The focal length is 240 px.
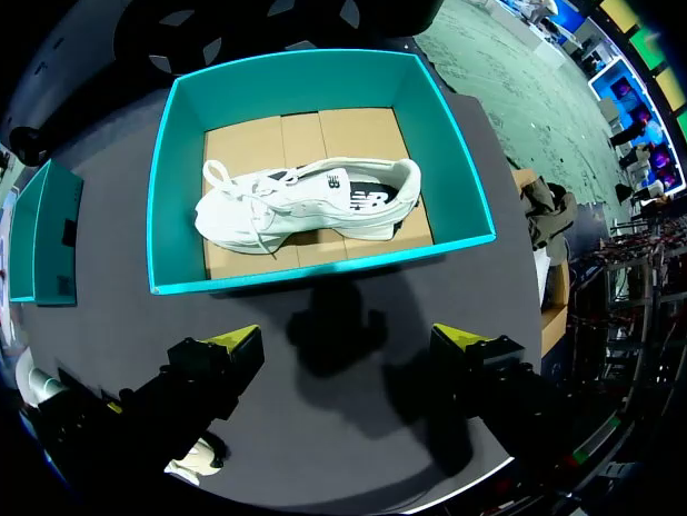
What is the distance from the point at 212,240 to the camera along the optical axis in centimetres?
26.6

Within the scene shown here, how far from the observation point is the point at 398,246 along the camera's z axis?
34.9 centimetres

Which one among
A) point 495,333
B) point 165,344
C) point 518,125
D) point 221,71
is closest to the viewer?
point 221,71

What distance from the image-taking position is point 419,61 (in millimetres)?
250

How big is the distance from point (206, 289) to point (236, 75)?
29.1cm

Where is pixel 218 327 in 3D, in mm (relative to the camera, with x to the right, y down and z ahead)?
(-185, 105, 305)

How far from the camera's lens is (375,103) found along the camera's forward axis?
364 mm

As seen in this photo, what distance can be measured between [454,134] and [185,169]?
1.189 feet

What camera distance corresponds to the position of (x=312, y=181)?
24.6cm

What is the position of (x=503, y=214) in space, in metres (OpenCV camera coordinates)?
(0.324, -0.085, 0.395)

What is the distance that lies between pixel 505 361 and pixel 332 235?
288 mm

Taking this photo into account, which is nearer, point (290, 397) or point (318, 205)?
point (318, 205)

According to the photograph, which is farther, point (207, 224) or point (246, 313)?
point (246, 313)

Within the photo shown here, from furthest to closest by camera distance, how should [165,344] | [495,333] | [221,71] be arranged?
1. [495,333]
2. [165,344]
3. [221,71]

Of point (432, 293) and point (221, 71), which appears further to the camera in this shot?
point (432, 293)

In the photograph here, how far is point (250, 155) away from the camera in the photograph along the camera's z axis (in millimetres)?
335

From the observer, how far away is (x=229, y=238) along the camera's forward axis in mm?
261

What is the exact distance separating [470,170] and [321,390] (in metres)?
0.36

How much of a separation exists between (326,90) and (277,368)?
0.44 m

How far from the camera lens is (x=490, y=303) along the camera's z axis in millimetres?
365

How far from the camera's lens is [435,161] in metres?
0.30

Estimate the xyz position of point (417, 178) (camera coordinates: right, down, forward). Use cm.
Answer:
(7.7, -8.3, 22.9)

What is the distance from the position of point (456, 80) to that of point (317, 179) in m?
2.03
